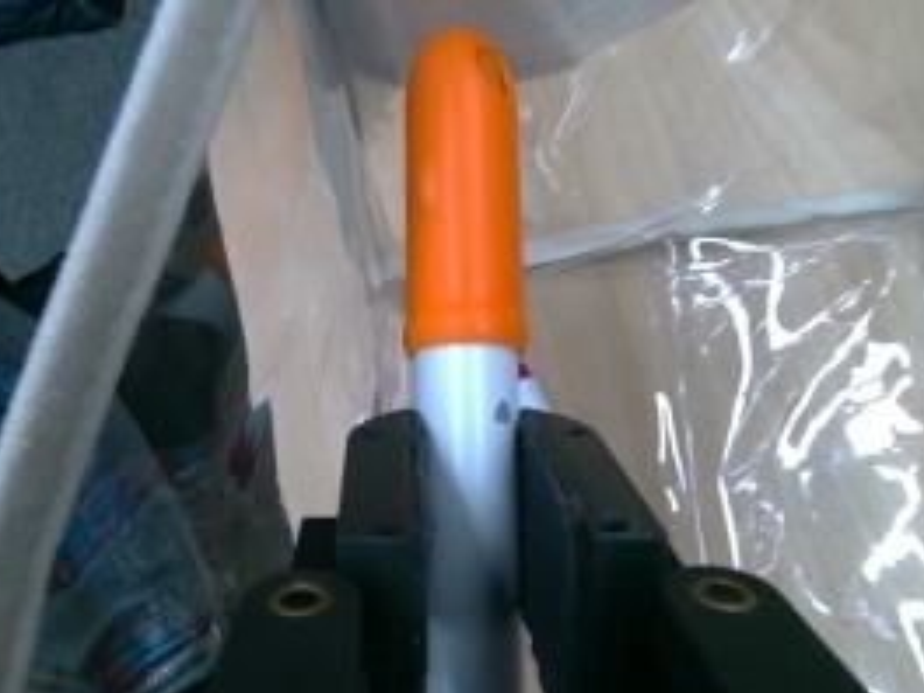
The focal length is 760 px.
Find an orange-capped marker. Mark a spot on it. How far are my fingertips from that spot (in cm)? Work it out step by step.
Where the fingertips would meet: pixel (465, 464), depth ≈ 11.2 cm
Orange-capped marker: pixel (463, 278), depth ≈ 10.2 cm
Forward = object depth − fingertip depth = 10.2 − 11.2 = -1.0 cm
Right of the fingertips ≈ -0.1 cm
Down from the fingertips ≈ -2.6 cm
Distance = √(forward² + right² + down²) = √((-1.0)² + (-0.1)² + (-2.6)²) = 2.8 cm
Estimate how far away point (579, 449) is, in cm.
9.1
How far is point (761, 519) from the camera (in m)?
0.258
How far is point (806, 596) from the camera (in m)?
0.252
